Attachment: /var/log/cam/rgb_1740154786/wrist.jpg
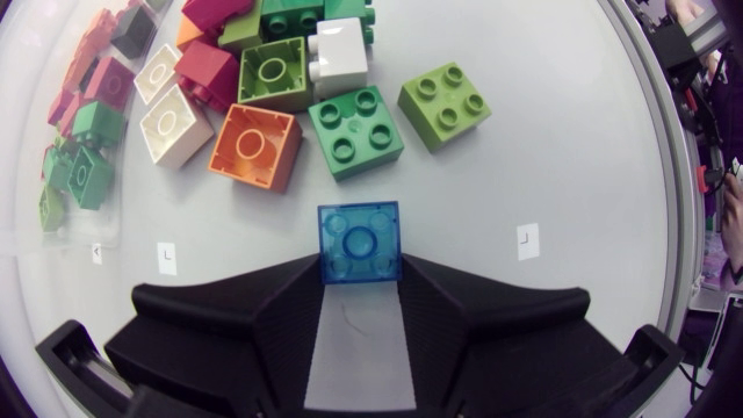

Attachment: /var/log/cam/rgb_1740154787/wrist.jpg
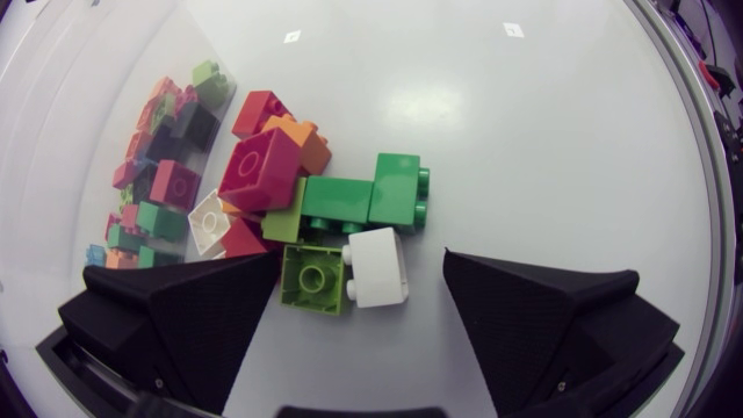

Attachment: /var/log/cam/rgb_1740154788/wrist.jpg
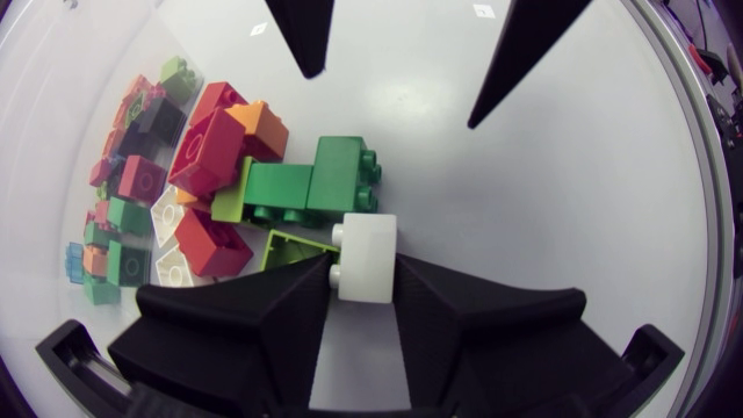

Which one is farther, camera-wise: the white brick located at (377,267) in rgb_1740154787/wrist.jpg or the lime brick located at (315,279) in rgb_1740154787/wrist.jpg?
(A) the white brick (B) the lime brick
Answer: B
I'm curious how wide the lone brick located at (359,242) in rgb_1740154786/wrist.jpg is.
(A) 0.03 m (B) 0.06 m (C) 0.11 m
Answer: A
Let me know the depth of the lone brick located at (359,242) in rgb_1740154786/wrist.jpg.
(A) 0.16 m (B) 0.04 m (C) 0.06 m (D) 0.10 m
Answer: D
